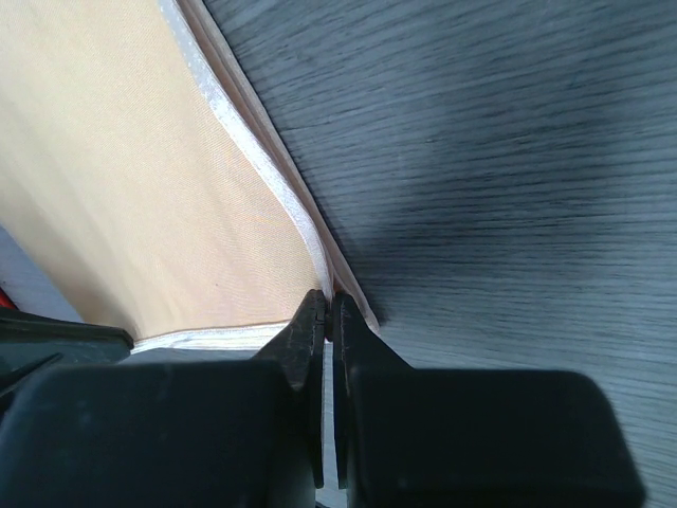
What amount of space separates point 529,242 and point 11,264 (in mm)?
458

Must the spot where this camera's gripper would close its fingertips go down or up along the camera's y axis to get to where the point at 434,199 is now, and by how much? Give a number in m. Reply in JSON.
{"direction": "up", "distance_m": 0.033}

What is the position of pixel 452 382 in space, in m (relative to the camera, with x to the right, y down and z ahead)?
(0.009, 0.010, 0.033)

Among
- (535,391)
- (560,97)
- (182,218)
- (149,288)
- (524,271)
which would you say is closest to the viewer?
(535,391)

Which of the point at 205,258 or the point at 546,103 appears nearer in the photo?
the point at 546,103

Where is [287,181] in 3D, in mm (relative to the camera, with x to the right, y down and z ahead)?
(-17, -23, 133)

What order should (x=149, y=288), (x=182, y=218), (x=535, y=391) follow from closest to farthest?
(x=535, y=391) < (x=182, y=218) < (x=149, y=288)

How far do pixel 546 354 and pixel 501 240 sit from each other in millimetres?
40

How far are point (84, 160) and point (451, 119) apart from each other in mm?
180

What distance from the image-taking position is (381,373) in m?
0.034

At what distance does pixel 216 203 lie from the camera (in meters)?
0.162

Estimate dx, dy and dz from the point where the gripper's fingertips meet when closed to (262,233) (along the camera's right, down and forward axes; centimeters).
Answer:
(-2.6, -2.6, 0.7)

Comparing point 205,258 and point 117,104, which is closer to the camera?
point 117,104

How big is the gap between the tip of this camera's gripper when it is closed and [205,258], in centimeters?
7.3

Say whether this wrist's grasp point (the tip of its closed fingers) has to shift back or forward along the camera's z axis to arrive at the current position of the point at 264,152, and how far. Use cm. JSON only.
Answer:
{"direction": "back", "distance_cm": 1.9}

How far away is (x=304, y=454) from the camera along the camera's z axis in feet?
0.199

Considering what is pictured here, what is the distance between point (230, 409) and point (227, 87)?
0.115 metres

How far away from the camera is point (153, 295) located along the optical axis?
0.243 meters

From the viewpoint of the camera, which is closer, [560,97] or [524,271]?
[560,97]

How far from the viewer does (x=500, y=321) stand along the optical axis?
0.125 m

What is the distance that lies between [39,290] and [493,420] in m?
0.462

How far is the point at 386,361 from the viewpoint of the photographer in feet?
0.278

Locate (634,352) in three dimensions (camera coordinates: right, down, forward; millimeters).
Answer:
(77, 26, 107)

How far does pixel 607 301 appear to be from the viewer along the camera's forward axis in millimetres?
104

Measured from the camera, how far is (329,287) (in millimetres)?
146

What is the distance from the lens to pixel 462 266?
121 millimetres
